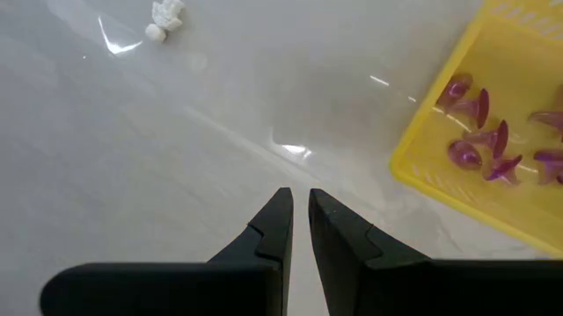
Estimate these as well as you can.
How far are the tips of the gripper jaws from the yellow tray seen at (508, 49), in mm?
161 millimetres in a straight line.
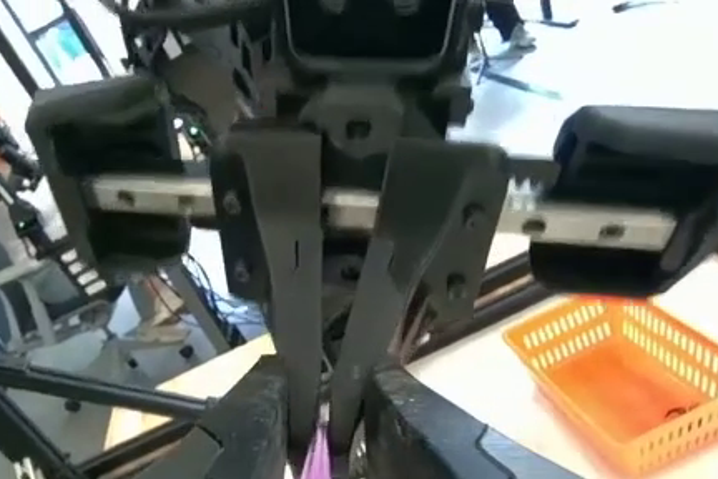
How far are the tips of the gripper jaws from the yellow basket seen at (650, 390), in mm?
436 millimetres in a straight line.
